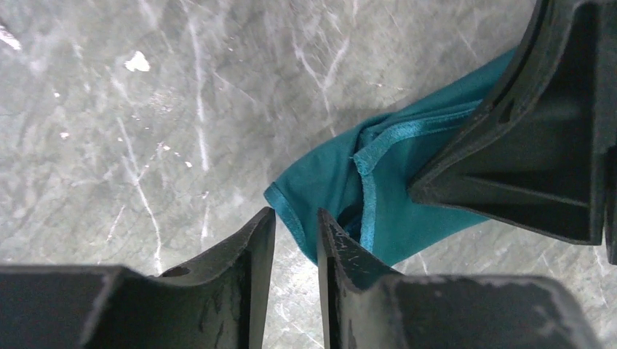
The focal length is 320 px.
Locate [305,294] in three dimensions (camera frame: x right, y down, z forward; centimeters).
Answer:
(-0.2, 7.8, 20.9)

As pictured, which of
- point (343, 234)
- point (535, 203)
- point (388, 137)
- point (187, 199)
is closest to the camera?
point (343, 234)

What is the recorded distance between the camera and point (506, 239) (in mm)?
196

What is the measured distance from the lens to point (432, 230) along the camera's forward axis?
0.605ft

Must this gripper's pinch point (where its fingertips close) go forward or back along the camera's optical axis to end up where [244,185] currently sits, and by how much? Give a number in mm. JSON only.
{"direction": "forward", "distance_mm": 41}

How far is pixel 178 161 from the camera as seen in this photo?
0.613 feet

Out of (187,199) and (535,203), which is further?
(187,199)

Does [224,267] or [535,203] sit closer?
[224,267]

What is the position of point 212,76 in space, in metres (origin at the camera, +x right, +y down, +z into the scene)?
(-0.053, -0.056, 0.174)

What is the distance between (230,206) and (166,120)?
2.47 inches

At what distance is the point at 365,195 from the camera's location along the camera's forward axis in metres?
0.167

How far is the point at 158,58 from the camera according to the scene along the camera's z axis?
17.2cm

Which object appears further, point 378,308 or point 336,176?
point 336,176

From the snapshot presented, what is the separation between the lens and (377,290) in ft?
0.116

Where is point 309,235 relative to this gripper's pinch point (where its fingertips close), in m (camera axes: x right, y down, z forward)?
(0.007, 0.014, 0.020)

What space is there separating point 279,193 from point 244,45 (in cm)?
8.3

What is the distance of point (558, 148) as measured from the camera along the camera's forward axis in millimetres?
113

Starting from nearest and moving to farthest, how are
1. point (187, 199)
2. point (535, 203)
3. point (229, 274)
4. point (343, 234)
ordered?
point (229, 274), point (343, 234), point (535, 203), point (187, 199)

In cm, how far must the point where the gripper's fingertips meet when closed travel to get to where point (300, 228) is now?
2.0

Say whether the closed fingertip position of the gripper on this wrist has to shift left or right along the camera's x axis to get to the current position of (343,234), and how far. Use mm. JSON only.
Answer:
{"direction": "right", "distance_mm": 18}

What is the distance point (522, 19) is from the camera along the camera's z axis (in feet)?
0.538

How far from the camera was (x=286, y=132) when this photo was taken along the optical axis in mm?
181

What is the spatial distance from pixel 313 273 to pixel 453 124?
0.123 m

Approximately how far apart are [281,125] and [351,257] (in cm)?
11.0

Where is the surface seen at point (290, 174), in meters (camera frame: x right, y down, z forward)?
(-0.009, -0.001, 0.173)

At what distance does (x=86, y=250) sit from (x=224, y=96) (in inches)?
5.43

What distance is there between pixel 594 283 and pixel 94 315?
276mm
